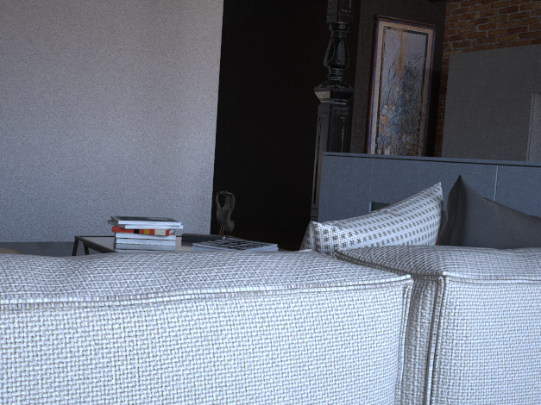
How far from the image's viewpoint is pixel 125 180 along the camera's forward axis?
636 cm

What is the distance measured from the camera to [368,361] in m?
1.06

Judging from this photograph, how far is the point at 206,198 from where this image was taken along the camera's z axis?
6.79m

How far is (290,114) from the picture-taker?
27.8ft

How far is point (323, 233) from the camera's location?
1382mm

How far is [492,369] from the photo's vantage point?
1.18 m

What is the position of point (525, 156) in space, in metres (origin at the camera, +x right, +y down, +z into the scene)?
(2.05, -0.37, 6.36)

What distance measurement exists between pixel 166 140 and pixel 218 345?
5.70 meters

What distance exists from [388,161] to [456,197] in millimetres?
2676

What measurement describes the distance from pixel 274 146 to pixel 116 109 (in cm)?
280

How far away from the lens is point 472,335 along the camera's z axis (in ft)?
3.81

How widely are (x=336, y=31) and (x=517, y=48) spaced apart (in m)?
2.12

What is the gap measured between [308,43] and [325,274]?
24.2ft

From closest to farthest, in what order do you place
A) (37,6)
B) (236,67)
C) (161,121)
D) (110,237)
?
1. (110,237)
2. (37,6)
3. (161,121)
4. (236,67)

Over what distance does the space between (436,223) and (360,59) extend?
6.12 meters

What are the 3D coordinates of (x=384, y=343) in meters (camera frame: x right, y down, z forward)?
(0.16, 0.20, 1.08)

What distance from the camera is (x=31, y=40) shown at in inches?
230

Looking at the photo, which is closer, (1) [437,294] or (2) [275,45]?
(1) [437,294]

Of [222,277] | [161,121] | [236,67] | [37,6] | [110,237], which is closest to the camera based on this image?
[222,277]

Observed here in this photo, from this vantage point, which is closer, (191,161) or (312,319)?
(312,319)

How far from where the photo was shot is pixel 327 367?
1.02 m

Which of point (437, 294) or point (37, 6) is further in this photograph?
point (37, 6)

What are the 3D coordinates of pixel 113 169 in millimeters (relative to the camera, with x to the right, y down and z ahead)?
(-1304, -276, 6286)
